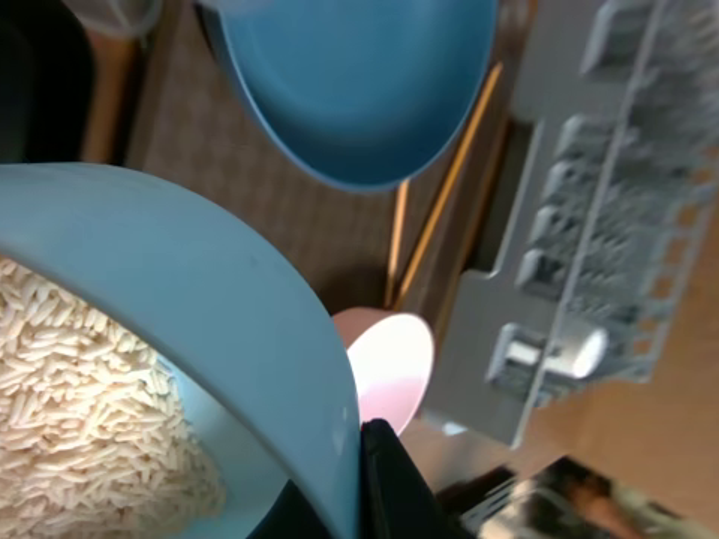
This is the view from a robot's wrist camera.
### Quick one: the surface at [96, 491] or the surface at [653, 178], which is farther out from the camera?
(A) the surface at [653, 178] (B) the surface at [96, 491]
A

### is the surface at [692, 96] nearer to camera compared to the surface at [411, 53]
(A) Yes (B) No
B

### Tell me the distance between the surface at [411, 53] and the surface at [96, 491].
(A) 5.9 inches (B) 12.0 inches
B

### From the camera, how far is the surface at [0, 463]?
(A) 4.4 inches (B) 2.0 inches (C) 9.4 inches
A

